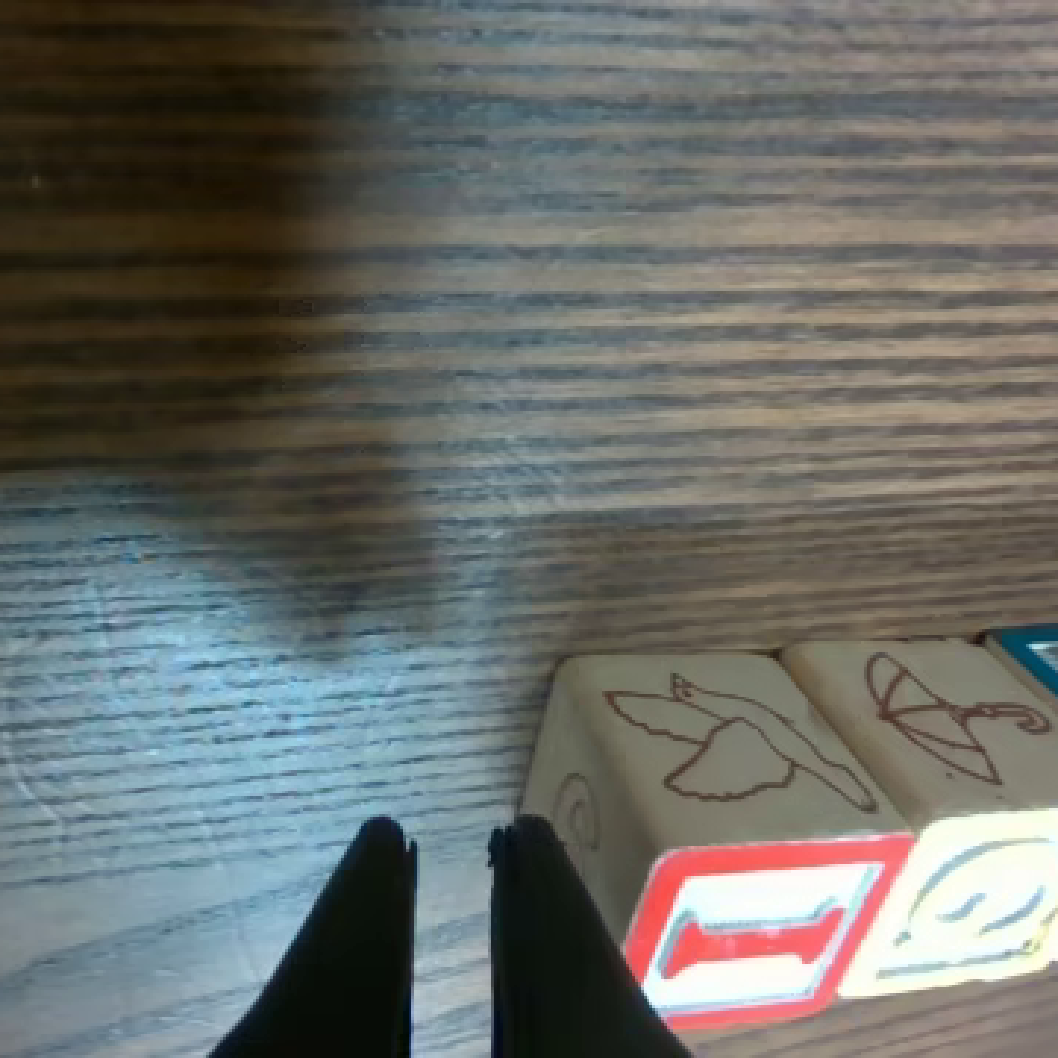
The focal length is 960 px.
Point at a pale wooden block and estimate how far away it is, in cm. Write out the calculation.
Pixel: (715, 806)
Edges: (610, 659), (833, 995)
Apparent span = sqrt((833 - 610)^2 + (995 - 659)^2) = 403 px
Physical span: about 4.3 cm
Depth = focal length * physical span / apparent span = 960 * 4.3 / 403 = 10.2 cm
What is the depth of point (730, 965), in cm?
9.8
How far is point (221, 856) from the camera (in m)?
0.120
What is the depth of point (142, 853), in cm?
11.7
